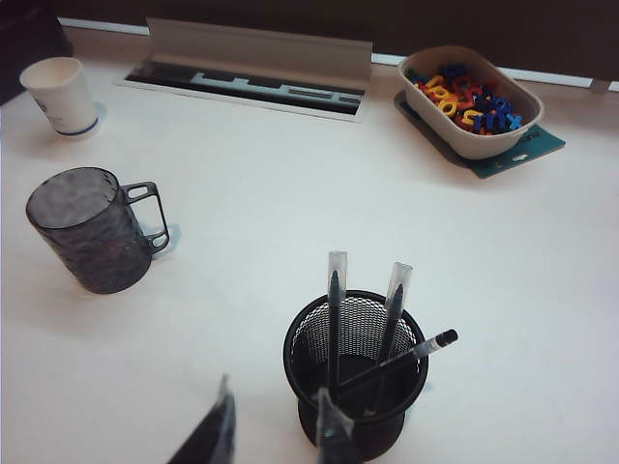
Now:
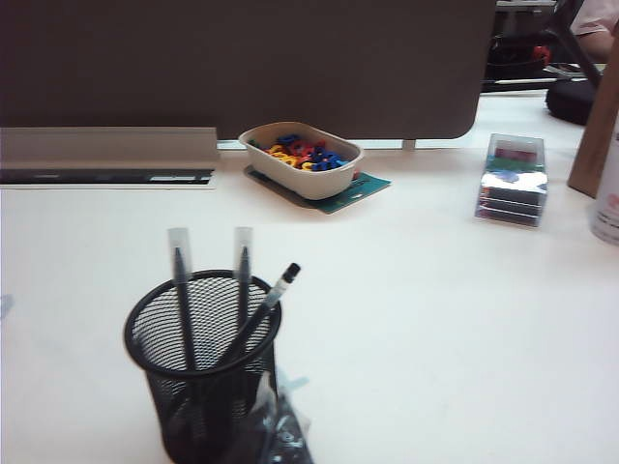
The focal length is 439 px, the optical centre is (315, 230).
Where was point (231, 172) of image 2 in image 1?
[381, 99]
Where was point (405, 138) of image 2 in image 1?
[597, 78]
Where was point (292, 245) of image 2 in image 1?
[439, 215]
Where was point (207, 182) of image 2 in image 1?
[355, 111]
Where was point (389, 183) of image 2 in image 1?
[563, 143]
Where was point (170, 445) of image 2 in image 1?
[307, 424]
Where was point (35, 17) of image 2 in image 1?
out of view
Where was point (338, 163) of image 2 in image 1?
[508, 119]
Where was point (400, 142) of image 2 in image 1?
[590, 81]
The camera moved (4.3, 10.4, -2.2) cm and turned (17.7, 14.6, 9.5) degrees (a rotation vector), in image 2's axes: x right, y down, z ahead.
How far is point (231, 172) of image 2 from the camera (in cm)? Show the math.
In image 1: (381, 99)
Lens distortion: small
Corrected for the turn = (381, 99) rotated by (-17.7, -14.6, -9.5) degrees = (257, 239)
Shift in y = 239 − 172 = 67 px
Pixels from centre = 239 − 230 = 9 px
Depth = (focal length × move down − pixels from centre × move ahead) ÷ shift = (439 × 10.4 − 9 × (-2.2)) ÷ 67 = (4565.6 − (-19.8)) ÷ 67 = 4585.4 ÷ 67 = 68.4 cm
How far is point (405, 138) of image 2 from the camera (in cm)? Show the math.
In image 1: (597, 78)
Lens distortion: small
Corrected for the turn = (597, 78) rotated by (-17.7, -14.6, -9.5) degrees = (434, 199)
Shift in y = 199 − 138 = 61 px
Pixels from centre = 199 − 230 = -31 px
Depth = (focal length × move down − pixels from centre × move ahead) ÷ shift = (439 × 10.4 − (-31) × (-2.2)) ÷ 61 = (4565.6 − 68.2) ÷ 61 = 4497.4 ÷ 61 = 73.7 cm
